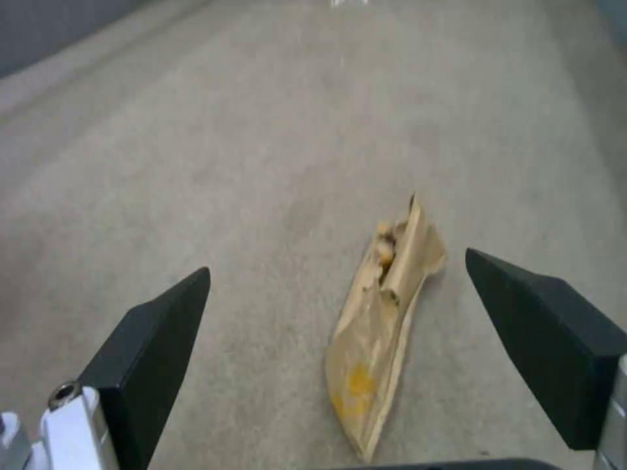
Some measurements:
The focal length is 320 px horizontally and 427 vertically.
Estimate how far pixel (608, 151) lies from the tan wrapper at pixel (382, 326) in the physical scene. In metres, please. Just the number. 0.491
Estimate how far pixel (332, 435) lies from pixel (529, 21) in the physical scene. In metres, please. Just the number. 0.982
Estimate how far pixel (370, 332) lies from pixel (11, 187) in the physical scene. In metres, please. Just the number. 0.523
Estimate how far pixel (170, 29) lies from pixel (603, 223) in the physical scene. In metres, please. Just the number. 0.937
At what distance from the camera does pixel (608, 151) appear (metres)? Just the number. 0.491
